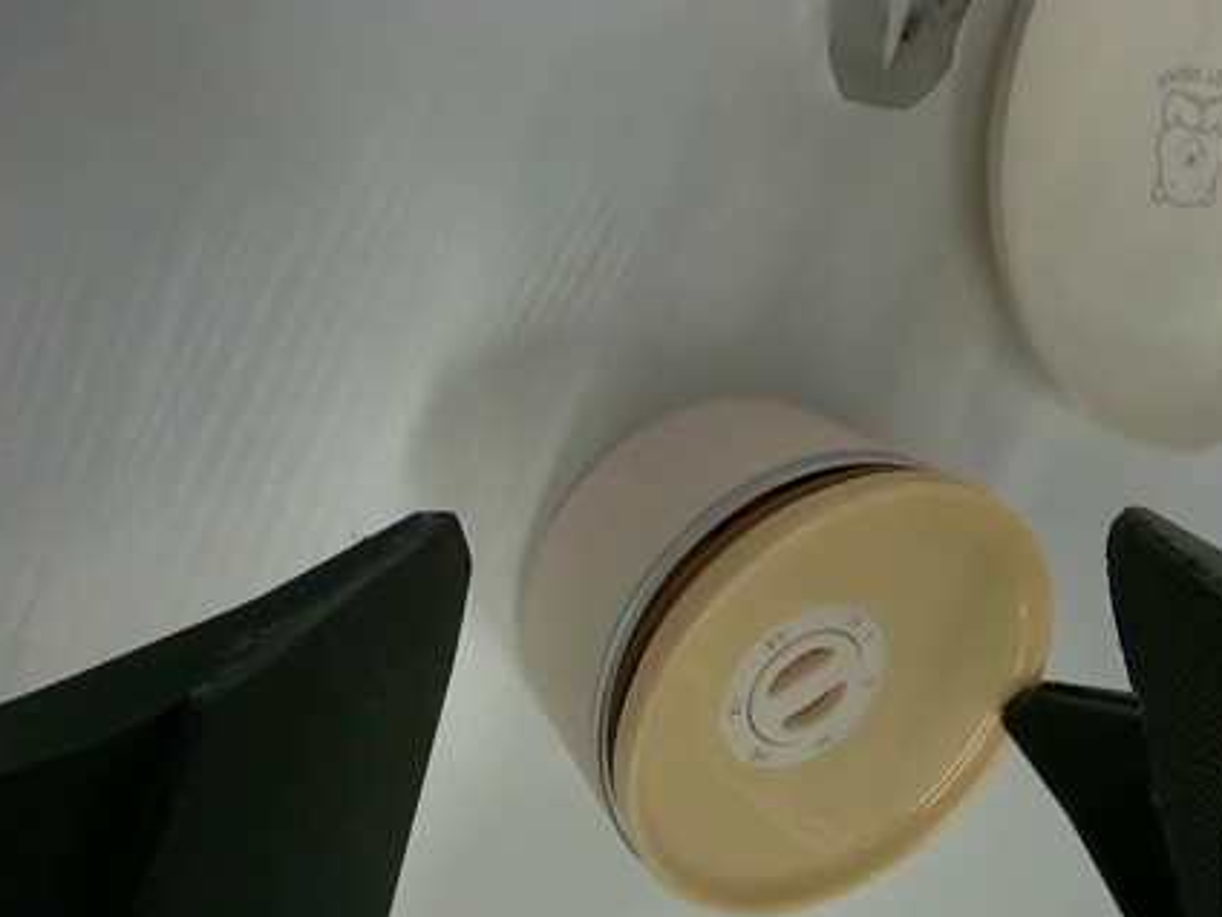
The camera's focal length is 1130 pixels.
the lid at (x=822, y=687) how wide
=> 11.2 centimetres
